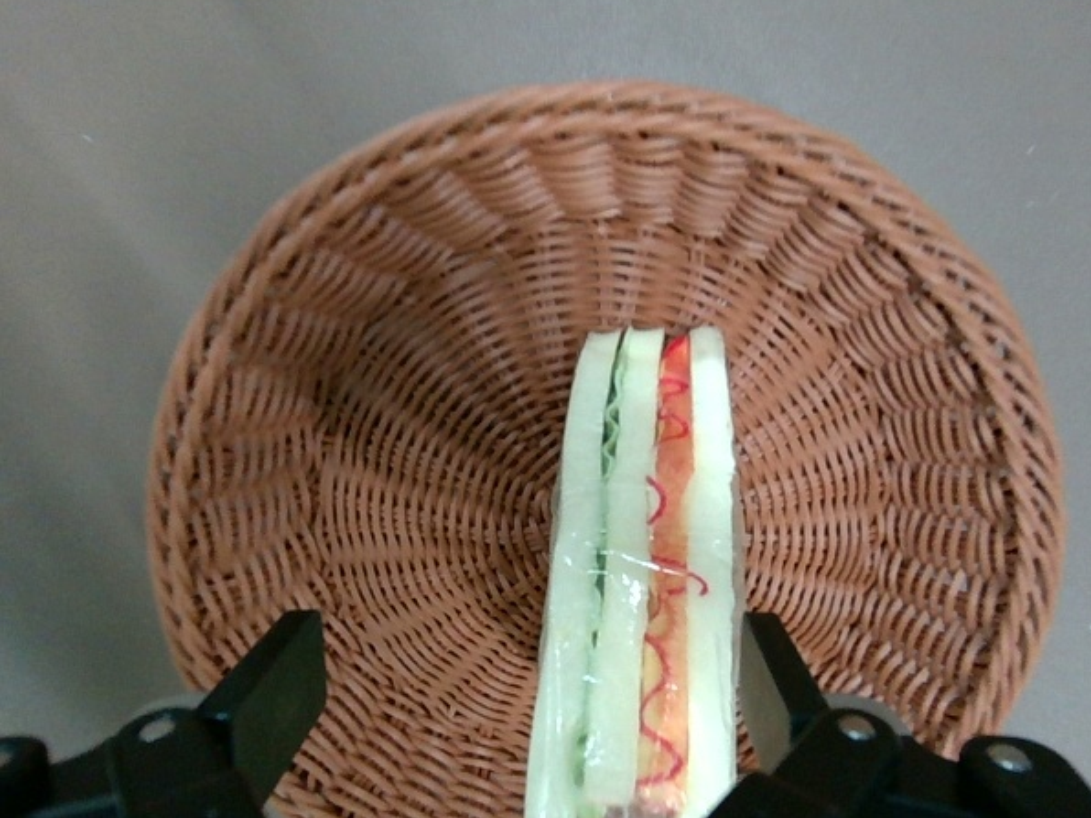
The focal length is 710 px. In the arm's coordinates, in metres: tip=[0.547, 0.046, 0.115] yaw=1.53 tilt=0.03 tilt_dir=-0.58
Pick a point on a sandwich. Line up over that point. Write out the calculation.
Sandwich: pixel (639, 588)
Where the gripper would land: (547, 562)
Gap right in the image ~ 0.025 m
Gap up in the image ~ -0.003 m
Image right, in the arm's axes = (cos(yaw), sin(yaw)) = (cos(1.53), sin(1.53)) = (0.041, 0.999)
Image up, in the arm's axes = (-sin(yaw), cos(yaw)) = (-0.999, 0.041)
Move = gap right * image right + gap up * image up = 0.025 * (0.041, 0.999) + (-0.003) * (-0.999, 0.041) = (0.004, 0.025) m
Target = tip + move = (0.547, 0.046) + (0.004, 0.025) = (0.551, 0.071) m
Length of the move = sqrt(0.004**2 + 0.025**2) = 0.025 m
Lined up before moving (within 0.02 m)? 0.025 >= 0.02, so no
